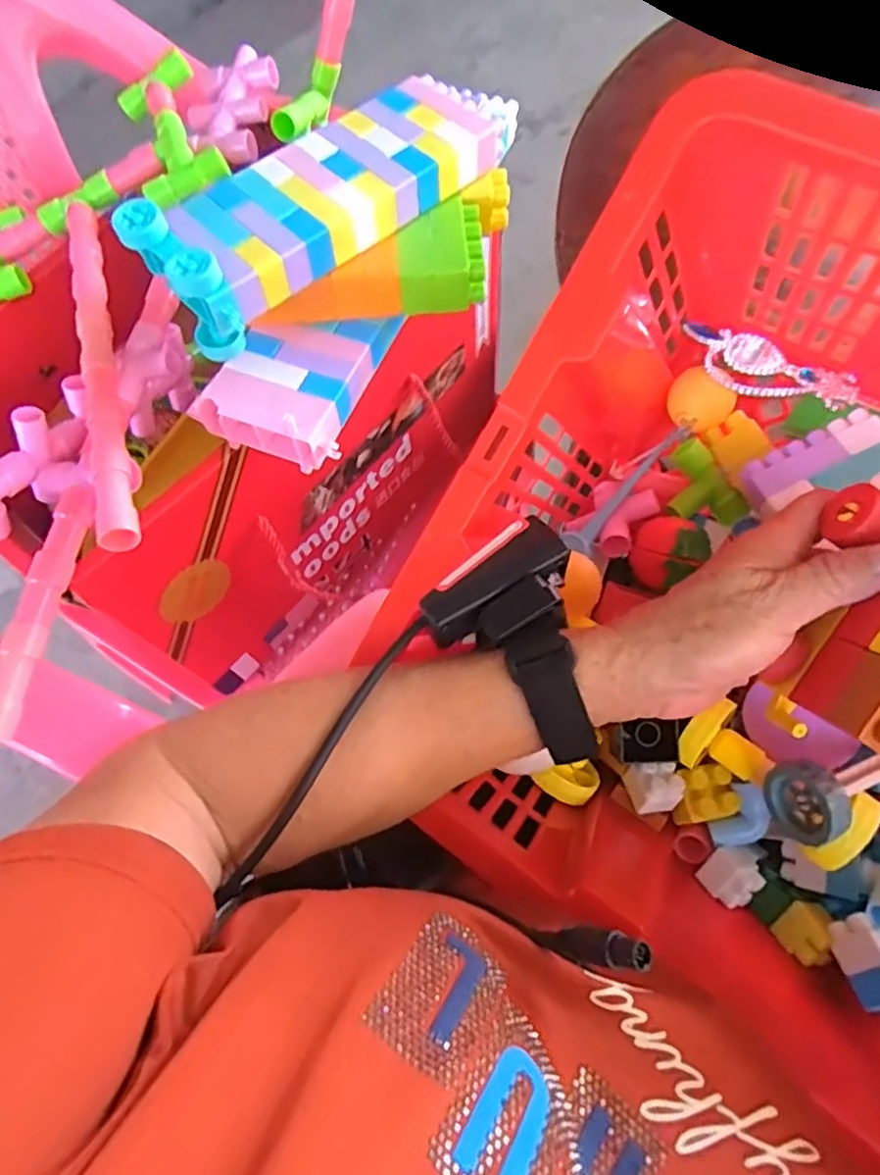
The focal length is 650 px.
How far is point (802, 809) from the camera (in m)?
0.304
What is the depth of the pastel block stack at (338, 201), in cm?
34.5
